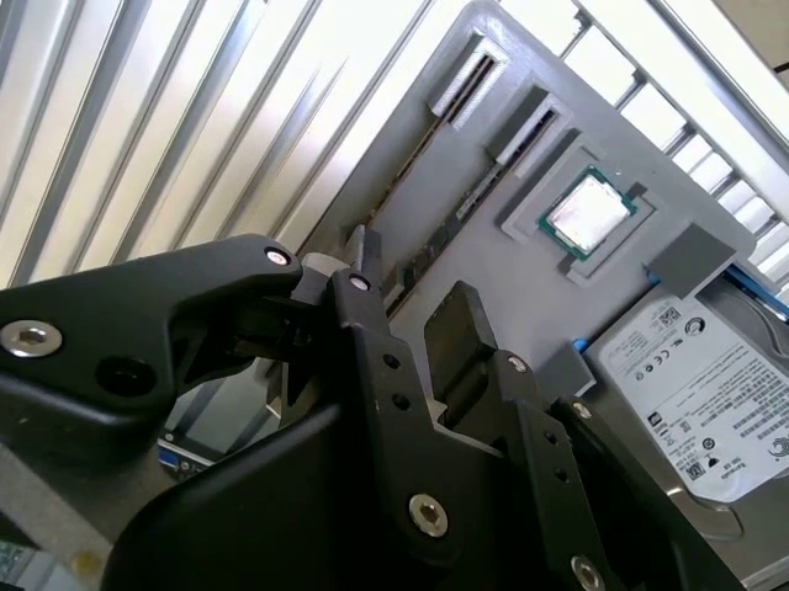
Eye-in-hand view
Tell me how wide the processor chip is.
Approximately 1.4 inches.
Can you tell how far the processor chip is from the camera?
Approximately 9.4 inches.
